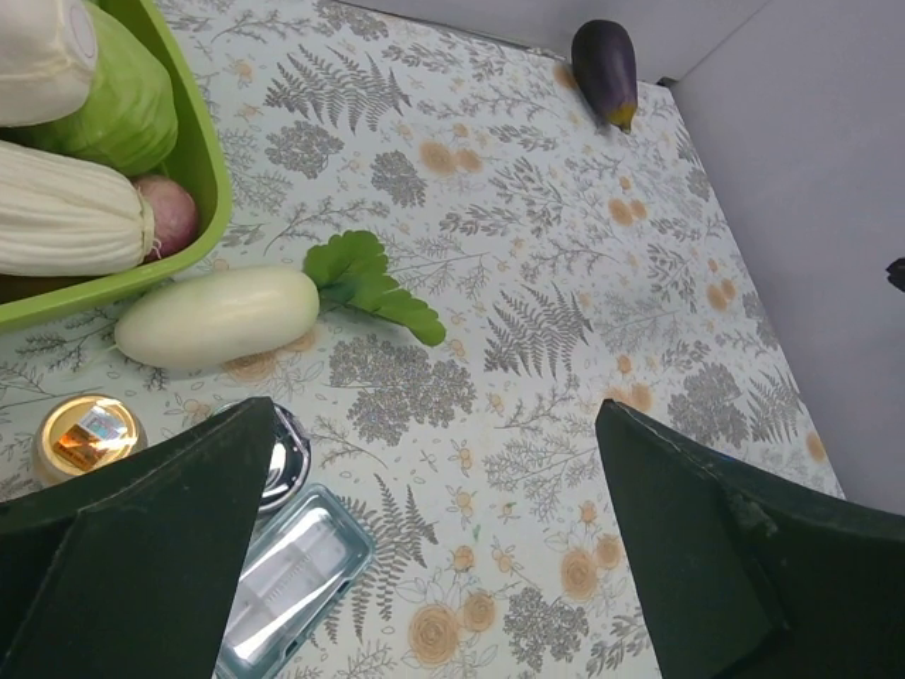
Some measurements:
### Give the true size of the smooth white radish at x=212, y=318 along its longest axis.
~0.128 m

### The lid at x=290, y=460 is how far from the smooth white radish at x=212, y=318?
~0.102 m

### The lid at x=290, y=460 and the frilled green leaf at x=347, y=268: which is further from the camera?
the frilled green leaf

